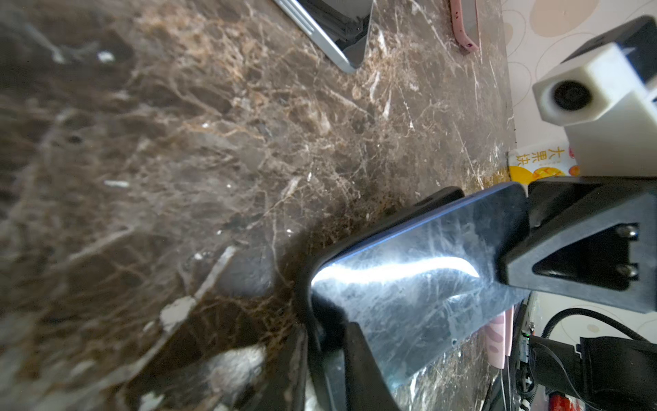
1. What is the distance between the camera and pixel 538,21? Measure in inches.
19.9 inches
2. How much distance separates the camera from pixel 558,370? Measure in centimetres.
31.6 centimetres
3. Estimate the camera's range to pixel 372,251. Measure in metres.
0.098 metres
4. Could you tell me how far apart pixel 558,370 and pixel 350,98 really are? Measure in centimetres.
44.8 centimetres
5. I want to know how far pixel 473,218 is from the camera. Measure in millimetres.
123 millimetres
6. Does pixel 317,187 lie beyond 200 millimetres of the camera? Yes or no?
no
